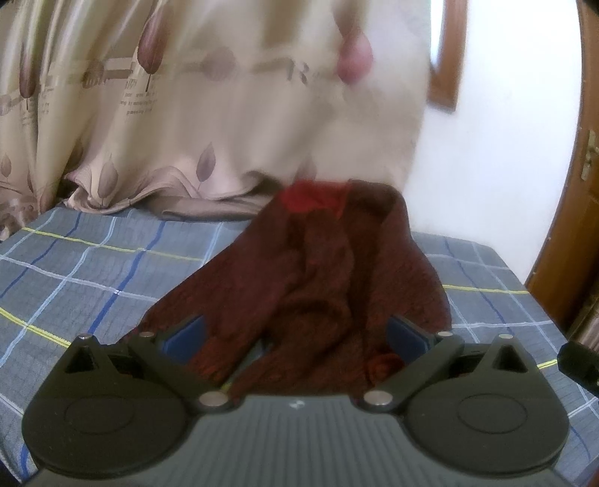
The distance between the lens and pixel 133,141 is 46.4 cm.
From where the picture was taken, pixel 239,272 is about 38.1 cm away.
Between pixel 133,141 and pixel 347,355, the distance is 53.3 cm.
